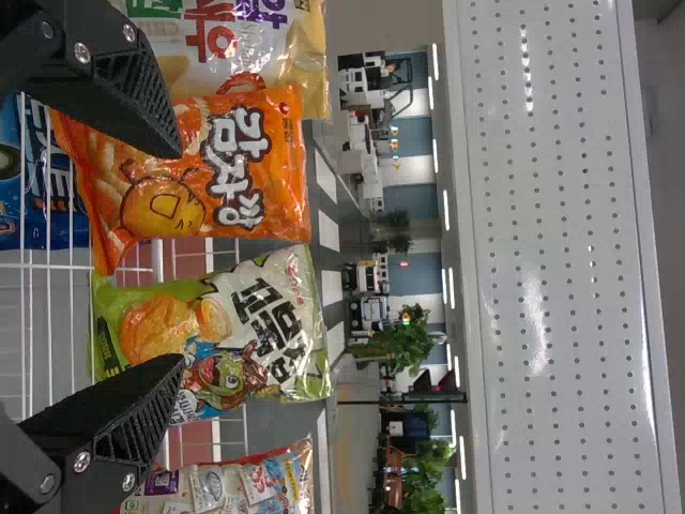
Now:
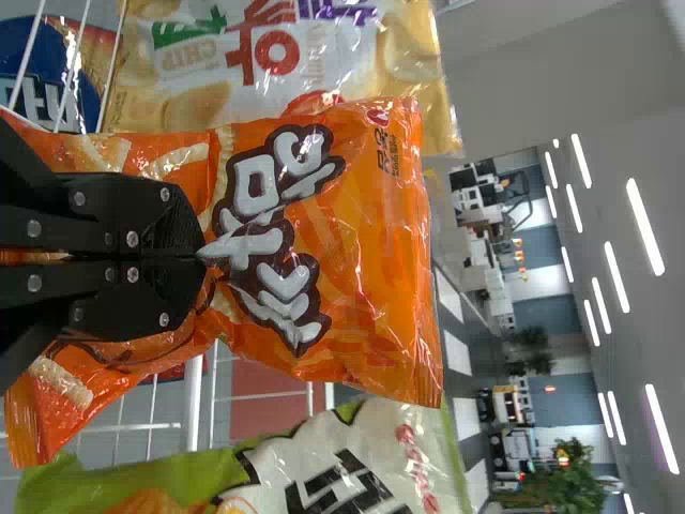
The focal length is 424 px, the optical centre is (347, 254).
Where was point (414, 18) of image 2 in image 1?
[311, 24]
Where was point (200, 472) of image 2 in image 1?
[184, 288]
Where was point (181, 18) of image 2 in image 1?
out of view
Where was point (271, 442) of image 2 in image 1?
[221, 274]
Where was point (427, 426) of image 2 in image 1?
[300, 268]
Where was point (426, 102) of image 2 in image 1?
[313, 85]
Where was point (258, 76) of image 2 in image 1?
[209, 57]
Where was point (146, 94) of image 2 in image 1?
hidden
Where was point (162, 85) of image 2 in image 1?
hidden
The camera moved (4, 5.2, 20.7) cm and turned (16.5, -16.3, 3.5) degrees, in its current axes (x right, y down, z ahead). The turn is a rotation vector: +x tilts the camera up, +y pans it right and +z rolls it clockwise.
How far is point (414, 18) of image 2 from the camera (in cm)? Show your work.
Match in image 1: (311, 24)
Lens distortion: small
With the camera's turn undone = (311, 24) rotated by (-16.5, 16.3, -3.5) degrees = (422, 162)
Parallax in y = 162 − 18 = 144 px
Pixels from centre = 162 − 254 = -92 px
Depth = (focal length × move down − pixels from centre × move ahead) ÷ parallax = (424 × 5.2 − (-92) × 20.7) ÷ 144 = (2204.8 − (-1904.4)) ÷ 144 = 4109.2 ÷ 144 = 28.5 cm
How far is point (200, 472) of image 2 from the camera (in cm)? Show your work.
Match in image 1: (184, 288)
Lens distortion: small
With the camera's turn undone = (184, 288) rotated by (-16.5, 16.3, -3.5) degrees = (312, 418)
Parallax in x = 312 − 200 = 112 px
Pixels from centre = 312 − 347 = -35 px
Depth = (focal length × move right − pixels from centre × move ahead) ÷ parallax = (424 × 4 − (-35) × 20.7) ÷ 112 = (1696 − (-724.5)) ÷ 112 = 2420.5 ÷ 112 = 21.6 cm
